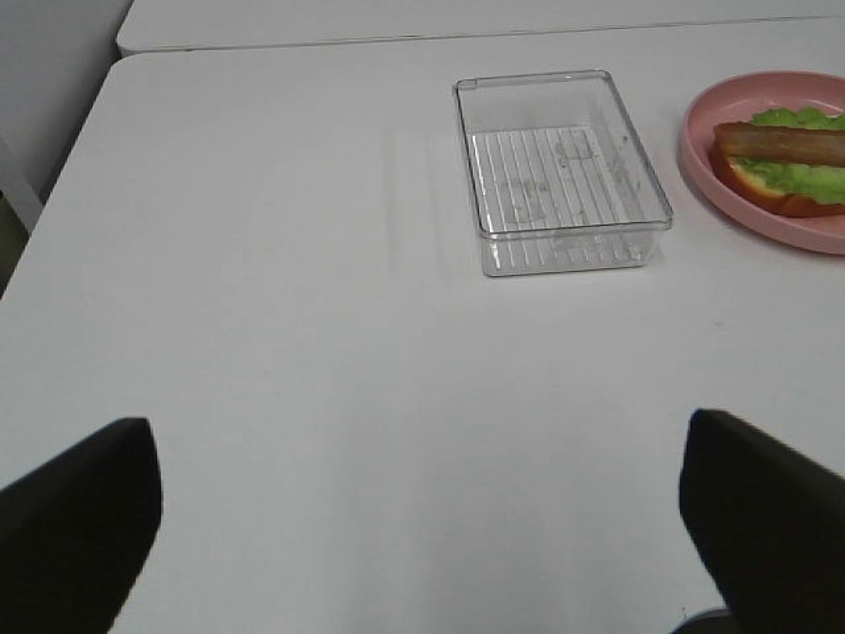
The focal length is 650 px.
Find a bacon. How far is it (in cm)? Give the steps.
Position in the image: (741, 139)
Endpoints: (778, 160), (781, 127)
Span in the image = √((781 - 778)² + (160 - 127)²) = 33 px
Real span ≈ 2.6 cm
Distance from the camera = focal length × real span / span in the image = 650 × 2.6 / 33 = 51.2 cm
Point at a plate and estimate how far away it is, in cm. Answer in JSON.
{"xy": [743, 95], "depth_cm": 58.7}
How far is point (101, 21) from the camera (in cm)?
68.9
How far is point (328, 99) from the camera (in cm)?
62.9
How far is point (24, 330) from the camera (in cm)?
45.3
